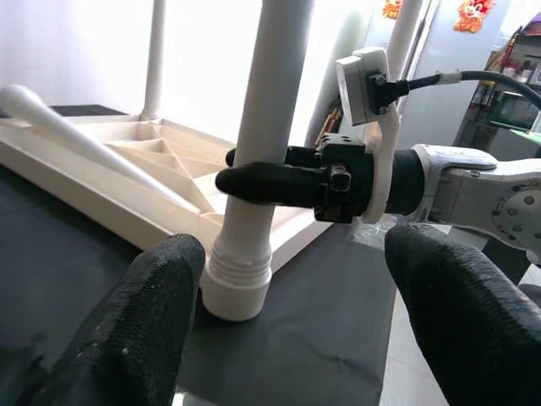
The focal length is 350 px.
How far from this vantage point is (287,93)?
0.217 meters

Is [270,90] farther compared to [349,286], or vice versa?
[349,286]

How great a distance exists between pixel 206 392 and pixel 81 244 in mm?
184

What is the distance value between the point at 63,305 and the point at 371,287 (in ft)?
0.928

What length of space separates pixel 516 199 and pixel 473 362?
0.214 metres

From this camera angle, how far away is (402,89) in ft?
0.693

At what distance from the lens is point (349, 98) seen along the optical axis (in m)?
0.222

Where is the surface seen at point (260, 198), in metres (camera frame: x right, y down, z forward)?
(-0.007, -0.002, 0.230)

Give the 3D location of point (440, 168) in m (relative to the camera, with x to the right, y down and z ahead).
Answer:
(0.119, -0.023, 0.242)

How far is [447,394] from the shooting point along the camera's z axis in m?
0.072

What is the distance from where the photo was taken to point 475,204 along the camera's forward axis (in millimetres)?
243

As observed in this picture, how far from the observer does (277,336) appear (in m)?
0.267

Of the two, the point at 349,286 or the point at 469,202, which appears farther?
the point at 349,286

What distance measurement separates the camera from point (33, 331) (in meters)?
0.220

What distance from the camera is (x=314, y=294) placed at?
1.084 ft

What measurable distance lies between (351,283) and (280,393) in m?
0.166

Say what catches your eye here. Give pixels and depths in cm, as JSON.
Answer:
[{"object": "threaded collar", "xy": [237, 283], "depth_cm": 26.4}]

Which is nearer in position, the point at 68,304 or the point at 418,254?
the point at 418,254
